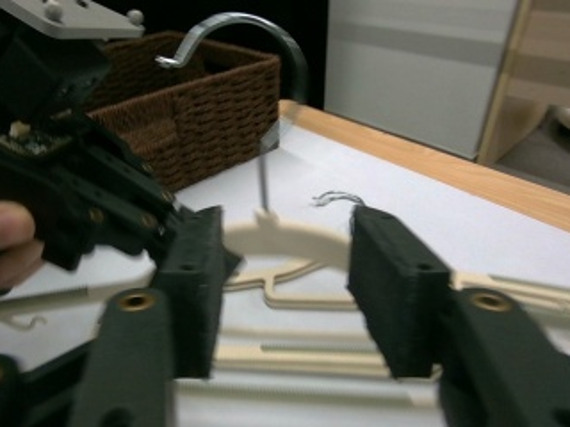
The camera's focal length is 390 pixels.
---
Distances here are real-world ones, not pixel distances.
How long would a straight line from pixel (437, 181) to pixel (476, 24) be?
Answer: 1.1 meters
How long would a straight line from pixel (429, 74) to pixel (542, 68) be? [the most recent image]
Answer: 0.3 meters
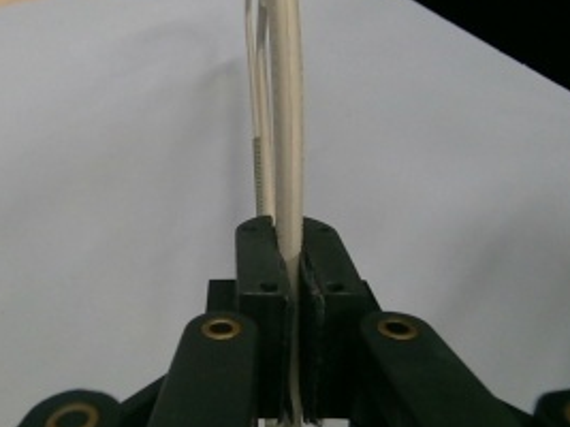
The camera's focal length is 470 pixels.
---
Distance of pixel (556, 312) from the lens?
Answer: 0.3 meters
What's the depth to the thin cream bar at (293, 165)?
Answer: 0.1 meters
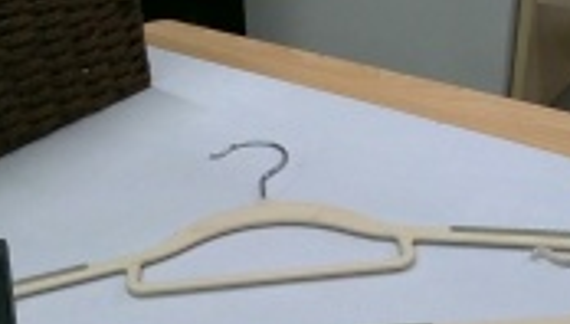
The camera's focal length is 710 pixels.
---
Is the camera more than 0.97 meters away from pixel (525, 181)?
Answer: no
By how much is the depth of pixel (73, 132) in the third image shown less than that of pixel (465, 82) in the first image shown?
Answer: 0.9 meters
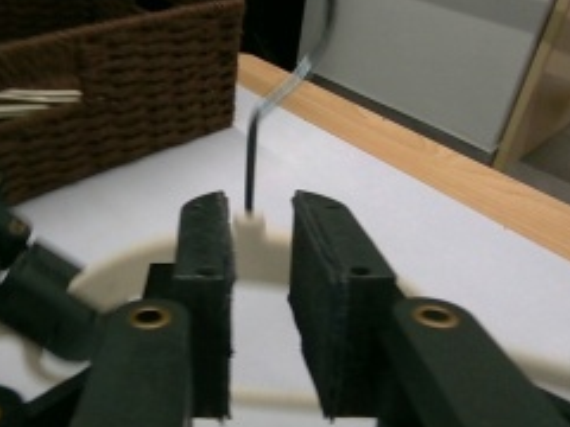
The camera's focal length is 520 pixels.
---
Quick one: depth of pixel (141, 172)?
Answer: 0.4 meters
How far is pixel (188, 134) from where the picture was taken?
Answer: 0.4 meters
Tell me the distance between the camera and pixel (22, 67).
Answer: 0.3 meters
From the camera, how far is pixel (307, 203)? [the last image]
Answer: 0.1 meters
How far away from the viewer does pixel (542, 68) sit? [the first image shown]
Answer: 1.2 meters
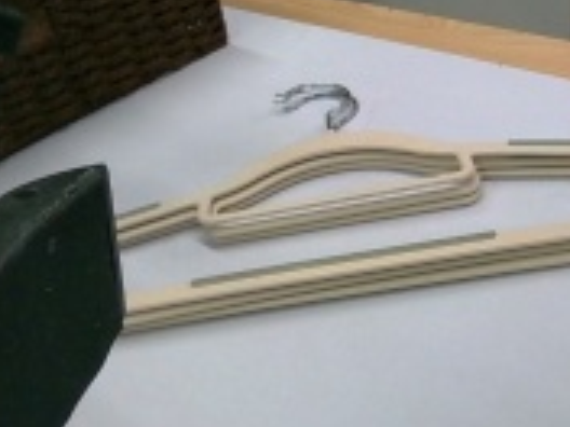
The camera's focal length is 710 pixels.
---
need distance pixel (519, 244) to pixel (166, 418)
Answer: 0.2 meters
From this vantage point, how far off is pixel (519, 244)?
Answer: 0.3 meters
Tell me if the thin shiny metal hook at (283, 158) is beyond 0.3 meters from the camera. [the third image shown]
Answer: yes
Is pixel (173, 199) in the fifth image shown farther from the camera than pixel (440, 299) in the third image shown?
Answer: yes
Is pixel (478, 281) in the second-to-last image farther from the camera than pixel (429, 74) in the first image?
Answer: no
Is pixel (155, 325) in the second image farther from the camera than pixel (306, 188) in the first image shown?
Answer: no
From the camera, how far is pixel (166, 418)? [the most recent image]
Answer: 0.3 meters
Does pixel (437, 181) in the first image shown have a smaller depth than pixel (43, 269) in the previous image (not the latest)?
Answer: no
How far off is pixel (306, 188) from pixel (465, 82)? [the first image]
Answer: 1.2 meters
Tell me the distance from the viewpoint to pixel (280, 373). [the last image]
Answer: 0.3 meters
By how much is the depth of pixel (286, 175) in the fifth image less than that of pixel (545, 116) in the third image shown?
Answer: 0.1 meters
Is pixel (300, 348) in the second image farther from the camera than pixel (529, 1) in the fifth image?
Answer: no
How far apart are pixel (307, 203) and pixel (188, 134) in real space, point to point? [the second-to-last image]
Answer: 0.3 meters
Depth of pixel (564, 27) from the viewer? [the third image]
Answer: 1.7 meters
